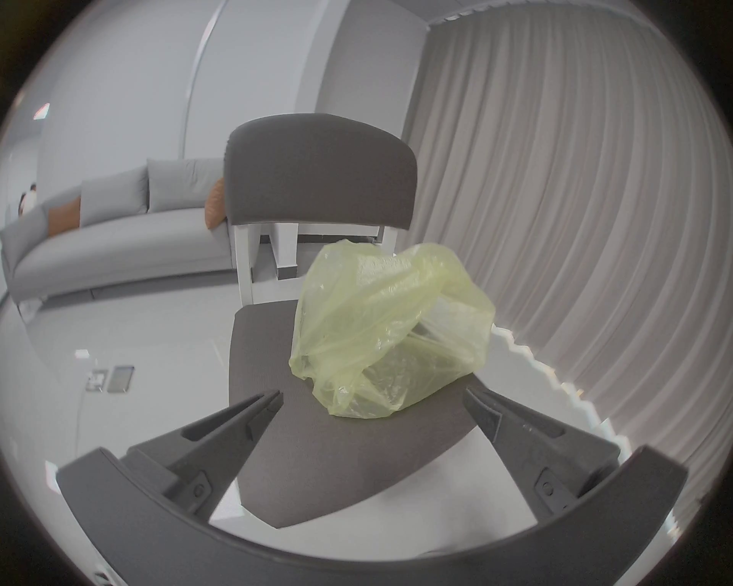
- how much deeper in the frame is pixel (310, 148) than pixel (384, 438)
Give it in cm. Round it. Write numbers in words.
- eight centimetres
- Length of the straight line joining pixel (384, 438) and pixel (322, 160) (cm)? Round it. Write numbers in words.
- forty-two centimetres
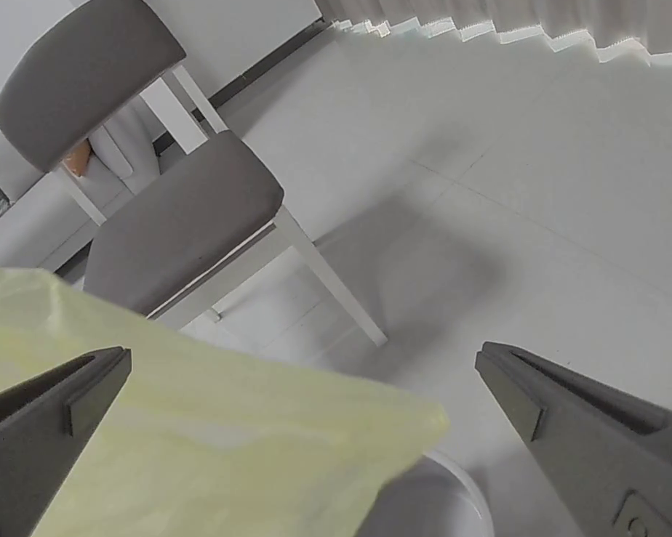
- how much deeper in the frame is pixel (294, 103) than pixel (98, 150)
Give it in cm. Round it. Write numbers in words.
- thirty-six centimetres
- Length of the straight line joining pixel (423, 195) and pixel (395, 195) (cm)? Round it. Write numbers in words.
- eight centimetres
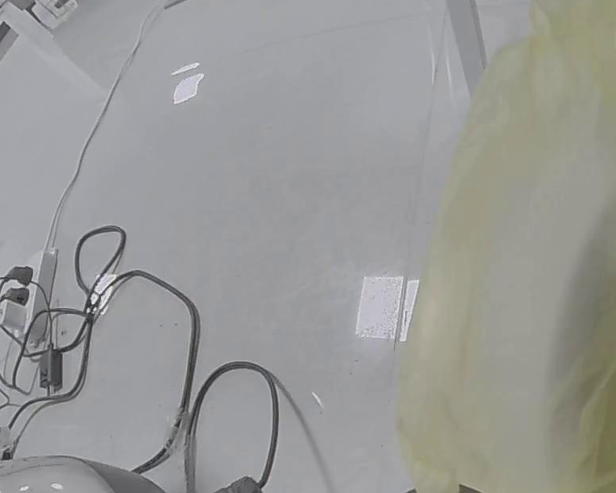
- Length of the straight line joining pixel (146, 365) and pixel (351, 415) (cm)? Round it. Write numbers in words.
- thirty centimetres
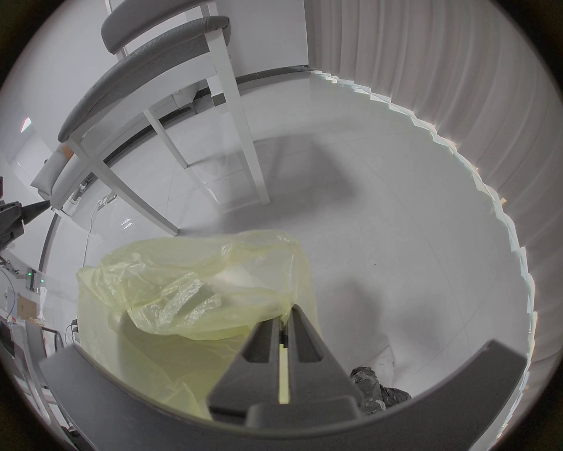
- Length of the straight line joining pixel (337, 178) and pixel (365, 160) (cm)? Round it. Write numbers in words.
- seventeen centimetres
